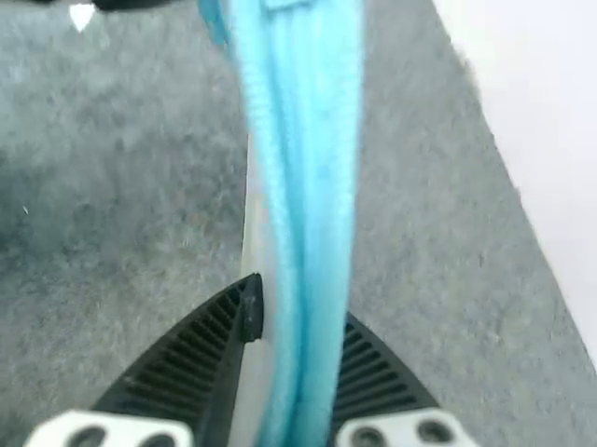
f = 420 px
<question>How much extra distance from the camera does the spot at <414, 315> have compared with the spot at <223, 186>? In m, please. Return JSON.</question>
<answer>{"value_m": 0.067}</answer>
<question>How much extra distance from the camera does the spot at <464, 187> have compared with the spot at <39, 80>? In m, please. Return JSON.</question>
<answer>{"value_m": 0.172}</answer>
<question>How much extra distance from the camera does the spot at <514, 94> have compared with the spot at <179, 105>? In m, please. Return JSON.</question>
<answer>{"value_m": 0.121}</answer>
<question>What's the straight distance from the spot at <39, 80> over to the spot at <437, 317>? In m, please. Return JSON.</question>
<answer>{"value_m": 0.392}</answer>
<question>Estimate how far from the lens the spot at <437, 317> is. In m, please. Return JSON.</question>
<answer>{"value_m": 0.421}</answer>
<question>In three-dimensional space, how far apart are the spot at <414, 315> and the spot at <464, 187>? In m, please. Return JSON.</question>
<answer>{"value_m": 0.157}</answer>
